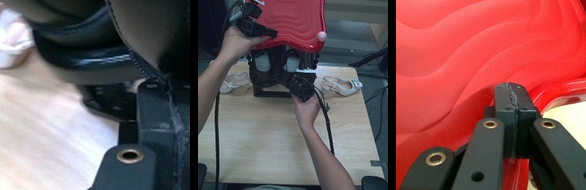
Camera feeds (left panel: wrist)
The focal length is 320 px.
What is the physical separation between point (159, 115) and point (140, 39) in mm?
22

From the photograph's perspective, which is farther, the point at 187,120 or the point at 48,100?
the point at 48,100

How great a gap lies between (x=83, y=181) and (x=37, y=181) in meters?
0.045

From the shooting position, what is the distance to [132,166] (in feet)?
0.226

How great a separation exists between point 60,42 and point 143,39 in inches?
4.45

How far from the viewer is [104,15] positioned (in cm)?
17.1

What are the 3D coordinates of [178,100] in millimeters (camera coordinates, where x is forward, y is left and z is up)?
(90, -24, -2)

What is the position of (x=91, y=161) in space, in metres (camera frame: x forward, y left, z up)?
(0.286, 0.002, -0.058)

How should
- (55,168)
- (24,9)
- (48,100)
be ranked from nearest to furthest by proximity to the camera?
(24,9)
(55,168)
(48,100)

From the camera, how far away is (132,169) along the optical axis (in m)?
0.068

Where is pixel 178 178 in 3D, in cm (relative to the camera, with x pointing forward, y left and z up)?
(8.0, -2.1, -2.1)

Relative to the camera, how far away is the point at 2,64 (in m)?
0.390

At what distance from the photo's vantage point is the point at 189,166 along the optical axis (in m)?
0.079

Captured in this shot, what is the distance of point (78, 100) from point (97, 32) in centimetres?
15.9

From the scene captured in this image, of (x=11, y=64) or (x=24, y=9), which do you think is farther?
(x=11, y=64)

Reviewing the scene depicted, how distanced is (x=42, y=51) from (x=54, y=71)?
0.016 m

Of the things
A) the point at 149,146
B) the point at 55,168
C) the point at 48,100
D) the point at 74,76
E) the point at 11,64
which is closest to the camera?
the point at 149,146

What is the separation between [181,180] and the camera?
0.262 ft

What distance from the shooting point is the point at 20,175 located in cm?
30.9

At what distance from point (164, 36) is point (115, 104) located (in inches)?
8.44

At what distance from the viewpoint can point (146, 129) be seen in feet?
0.262

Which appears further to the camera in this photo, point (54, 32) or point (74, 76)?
point (74, 76)

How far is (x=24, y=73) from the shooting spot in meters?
0.388
